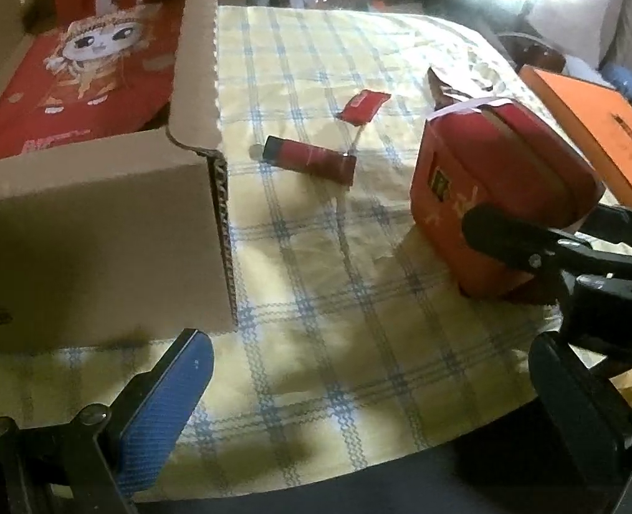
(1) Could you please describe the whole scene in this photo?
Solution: A table covered with a pale yellow cloth with blue checks holds an open cardboard box on the left, with a red item printed with a cartoon character inside it. A small red tube with a dark cap and a little red packet lie in the middle, and a larger red package stands on the right near an orange flat object. Black gripper parts reach in from the lower left and the right.
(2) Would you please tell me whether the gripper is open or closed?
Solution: Open
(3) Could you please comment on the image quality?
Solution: Slightly soft and grainy, with uneven lighting
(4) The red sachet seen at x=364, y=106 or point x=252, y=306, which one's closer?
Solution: point x=252, y=306
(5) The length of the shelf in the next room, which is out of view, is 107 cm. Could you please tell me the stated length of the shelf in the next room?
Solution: 107 cm
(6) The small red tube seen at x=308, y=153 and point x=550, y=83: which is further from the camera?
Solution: point x=550, y=83
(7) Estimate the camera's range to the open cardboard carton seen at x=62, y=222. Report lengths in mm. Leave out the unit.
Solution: 80
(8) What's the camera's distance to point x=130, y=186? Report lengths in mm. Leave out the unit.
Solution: 77
